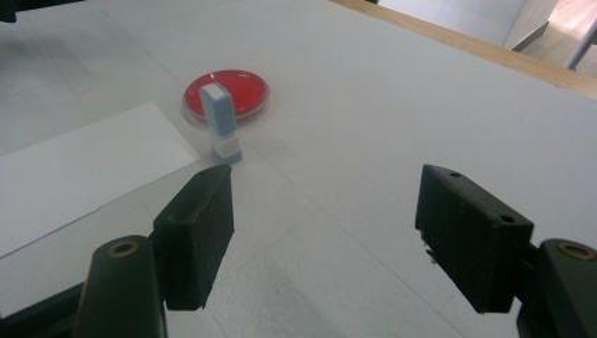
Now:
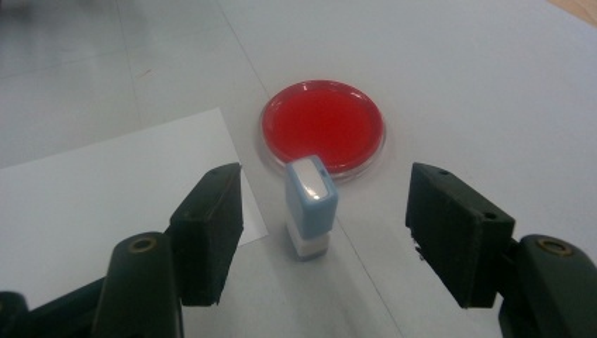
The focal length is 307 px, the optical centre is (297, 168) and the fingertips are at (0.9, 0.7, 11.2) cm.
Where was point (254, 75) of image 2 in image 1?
[173, 79]
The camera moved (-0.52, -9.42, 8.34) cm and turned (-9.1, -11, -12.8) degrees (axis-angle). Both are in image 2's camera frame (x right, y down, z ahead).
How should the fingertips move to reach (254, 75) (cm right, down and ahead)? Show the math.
Same point in image 1: (173, 79)
Lens distortion: small
Without the rotation = (173, 79) rotated by (9.1, 11, 12.8) degrees = (259, 10)
Parallax in y = 10 − 75 = -65 px
Pixels from centre = 10 − 168 = -158 px
Depth = (focal length × move down − pixels from centre × move ahead) / parallax = (307 × (-9.42) − (-158) × 8.34) / (-65) = (-2891.94 − (-1317.72)) / (-65) = -1574.22 / (-65) = 24.2 cm
Right of the camera = (x − centre x) × depth / focal length = (254 − 297) × 24.2 / 307 = -3.4 cm
Down from the camera = (y − centre y) × depth / focal length = (75 − 168) × 24.2 / 307 = -7.3 cm
Offset = (right, down, depth) − fingertips = (-3.4, -7.3, 24.2) − (0.9, 0.7, 11.2) = (-4.3, -8.0, 13.0) cm
Between the fingers? no
